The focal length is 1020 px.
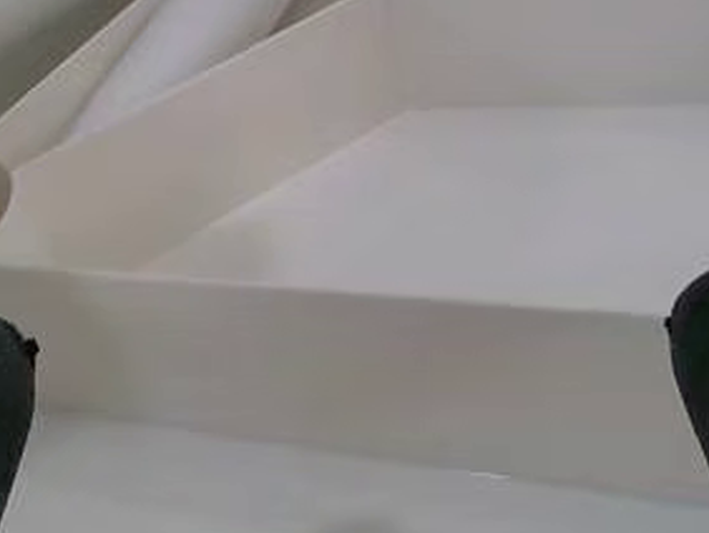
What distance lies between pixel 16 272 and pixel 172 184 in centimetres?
4.6

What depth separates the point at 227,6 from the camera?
0.25m

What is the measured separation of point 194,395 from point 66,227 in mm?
45

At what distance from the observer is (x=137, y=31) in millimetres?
250

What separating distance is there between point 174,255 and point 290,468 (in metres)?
0.06

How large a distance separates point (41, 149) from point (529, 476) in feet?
0.41

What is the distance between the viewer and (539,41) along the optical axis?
0.755 feet

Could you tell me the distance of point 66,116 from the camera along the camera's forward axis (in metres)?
0.23

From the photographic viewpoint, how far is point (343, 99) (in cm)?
23.8

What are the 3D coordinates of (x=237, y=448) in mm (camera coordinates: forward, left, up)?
(184, 21, -33)

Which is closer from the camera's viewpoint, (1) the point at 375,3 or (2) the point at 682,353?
(2) the point at 682,353

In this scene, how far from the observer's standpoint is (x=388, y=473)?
0.562 feet

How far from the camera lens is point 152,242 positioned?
21.3cm

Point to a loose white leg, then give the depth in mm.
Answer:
[6,6], 247 mm

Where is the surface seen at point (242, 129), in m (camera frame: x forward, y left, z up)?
(0.224, 0.025, 0.030)

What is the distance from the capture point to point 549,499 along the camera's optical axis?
0.16 meters

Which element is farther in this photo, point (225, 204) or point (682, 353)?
point (225, 204)
